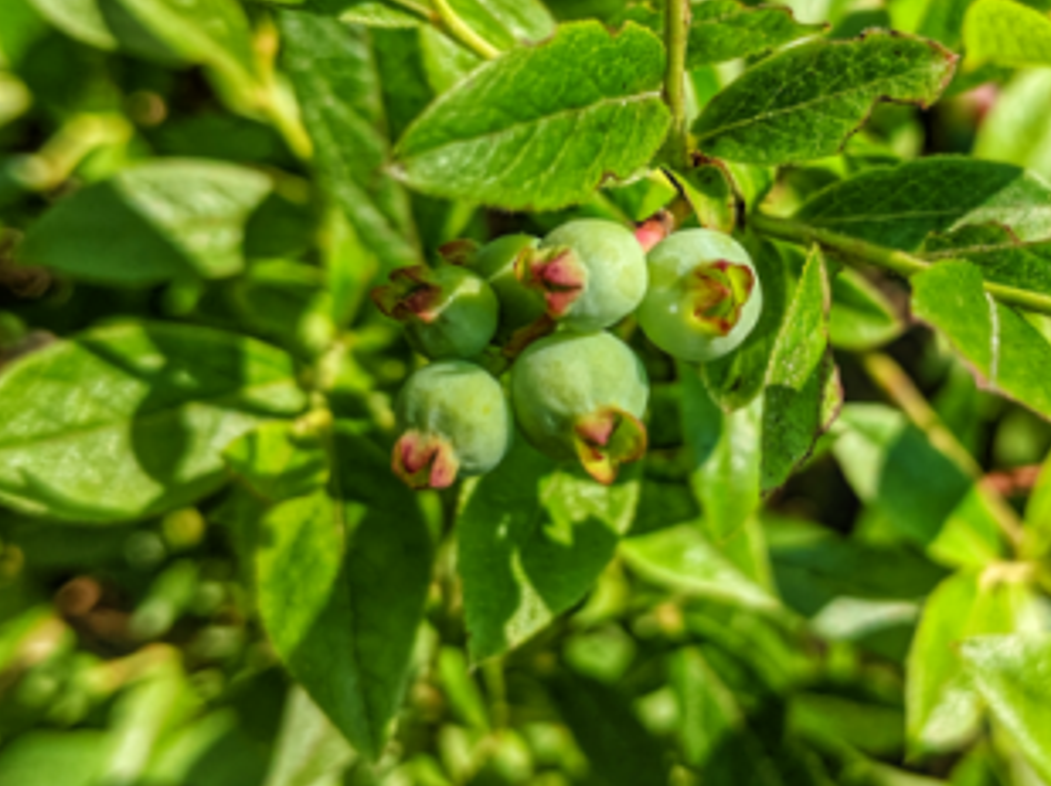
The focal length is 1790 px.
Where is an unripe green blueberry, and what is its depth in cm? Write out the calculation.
Location: (583, 403)
Edges: (539, 341), (630, 464)
Size in pixels = sqrt((630 - 539)^2 + (464 - 341)^2) = 153 px
True size ≈ 1.0 cm
Distance = focal length * true size / size in pixels = 1790 * 1.0 / 153 = 11.7 cm
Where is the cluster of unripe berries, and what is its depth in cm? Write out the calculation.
Location: (556, 341)
Edges: (399, 406), (749, 263)
Size in pixels = sqrt((749 - 399)^2 + (406 - 263)^2) = 378 px
True size ≈ 2.6 cm
Distance = focal length * true size / size in pixels = 1790 * 2.6 / 378 = 12.3 cm
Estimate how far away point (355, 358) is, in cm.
17.9
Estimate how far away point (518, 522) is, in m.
0.148
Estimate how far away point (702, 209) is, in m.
0.132
